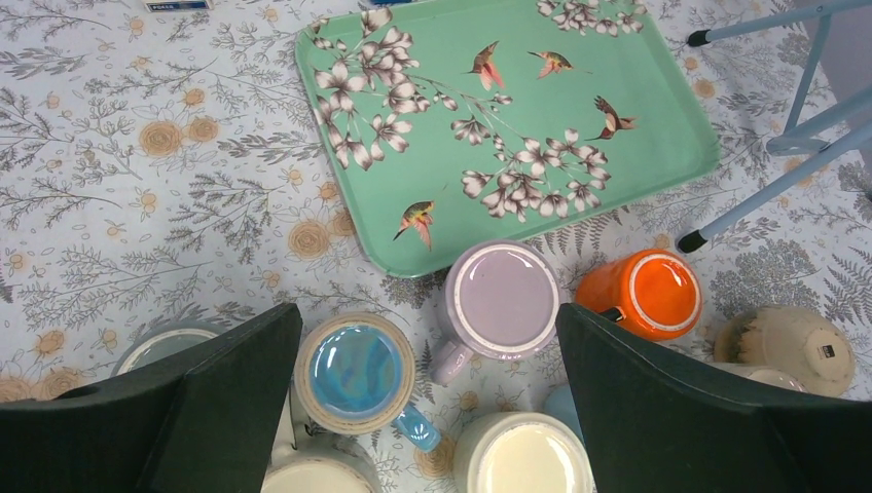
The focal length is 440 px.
After turning the picture upside down, would the mug handle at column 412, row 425 end up nearer the top edge than the orange mug at column 646, row 285?
yes
Suppose the mug handle gets towed away from the orange mug at column 646, row 285. Which side of the mug handle is at the front, left or right?
left
To shrink the gap between the cream mug at column 518, row 452 and the blue-lined mug at column 355, row 358, which way in the picture should the cream mug at column 518, row 452 be slid, left or right?
left
If a robot misplaced the blue-lined mug at column 355, row 358 onto the lilac bottom-up mug at column 501, row 297's location, which direction in the image fixes it, right or left?
left
